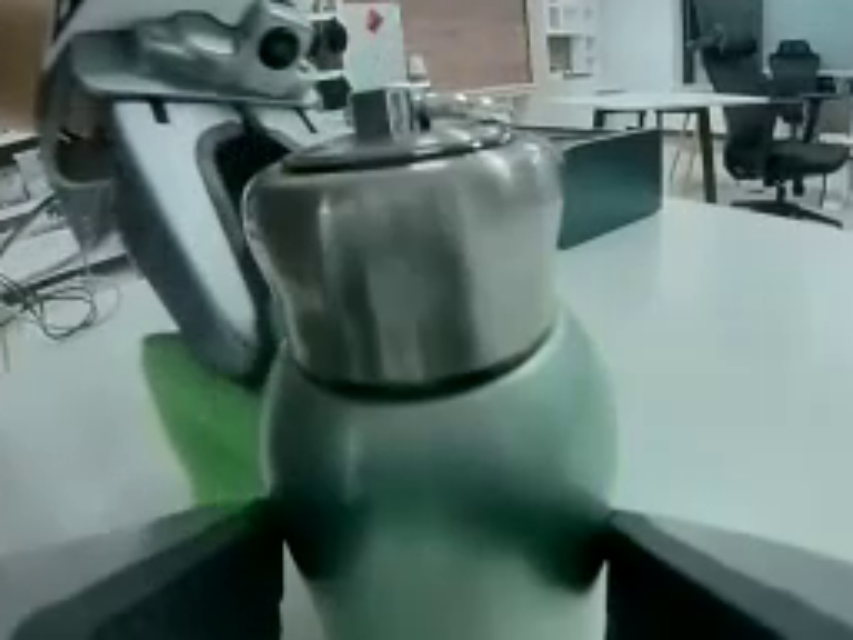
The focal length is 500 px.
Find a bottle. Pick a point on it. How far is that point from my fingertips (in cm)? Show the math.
Where the fingertips would meet: at (413, 503), depth ≈ 10.7 cm
Bottle: at (434, 418), depth ≈ 6.5 cm
Forward = object depth - fingertip depth = 6.5 - 10.7 = -4.2 cm
Right of the fingertips ≈ 0.6 cm
Down from the fingertips ≈ -3.3 cm
Distance = sqrt(forward^2 + right^2 + down^2) = sqrt((-4.2)^2 + 0.6^2 + (-3.3)^2) = 5.4 cm
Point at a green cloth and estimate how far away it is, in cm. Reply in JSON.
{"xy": [211, 418], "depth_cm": 14.6}
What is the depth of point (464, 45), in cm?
489.3
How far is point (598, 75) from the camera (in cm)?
576.4
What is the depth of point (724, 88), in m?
2.28
